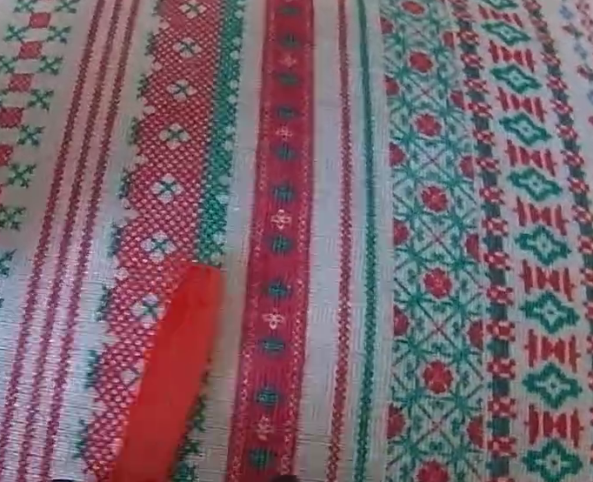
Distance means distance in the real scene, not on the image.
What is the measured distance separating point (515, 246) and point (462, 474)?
0.058 metres

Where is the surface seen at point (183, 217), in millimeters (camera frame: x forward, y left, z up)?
(142, 25, 5)

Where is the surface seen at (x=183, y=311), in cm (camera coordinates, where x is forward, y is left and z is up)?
(13.2, 2.3, -1.5)

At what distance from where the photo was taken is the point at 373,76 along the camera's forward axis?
169 millimetres

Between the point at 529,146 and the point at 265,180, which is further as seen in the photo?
the point at 529,146

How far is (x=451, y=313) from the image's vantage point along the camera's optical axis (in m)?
0.144

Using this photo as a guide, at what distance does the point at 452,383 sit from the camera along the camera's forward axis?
0.450ft

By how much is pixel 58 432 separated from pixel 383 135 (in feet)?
0.344

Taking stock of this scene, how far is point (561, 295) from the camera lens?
0.151m

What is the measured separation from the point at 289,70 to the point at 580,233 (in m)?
0.088

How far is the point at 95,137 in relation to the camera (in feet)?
0.483

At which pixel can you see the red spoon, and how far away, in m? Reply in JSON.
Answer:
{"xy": [146, 460], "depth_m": 0.117}

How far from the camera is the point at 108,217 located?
139 millimetres

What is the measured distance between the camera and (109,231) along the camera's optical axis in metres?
0.137

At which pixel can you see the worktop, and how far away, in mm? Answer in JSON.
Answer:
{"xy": [563, 173], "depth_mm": 168}

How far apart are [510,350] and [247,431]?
2.53 inches

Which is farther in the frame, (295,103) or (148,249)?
(295,103)

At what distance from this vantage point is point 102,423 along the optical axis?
0.120m

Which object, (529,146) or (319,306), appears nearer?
(319,306)
